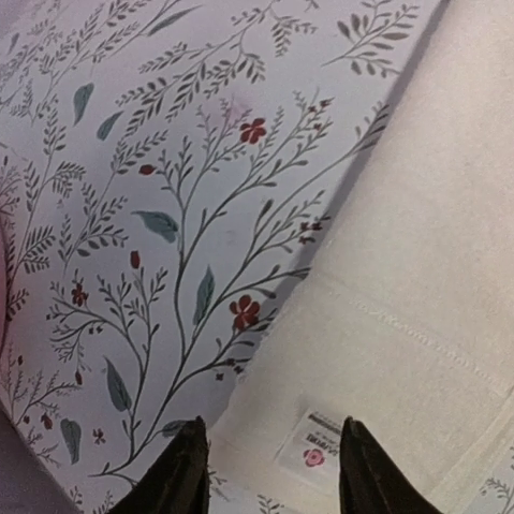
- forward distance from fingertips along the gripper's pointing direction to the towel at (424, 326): 2 inches.
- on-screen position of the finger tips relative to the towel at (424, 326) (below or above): Below.
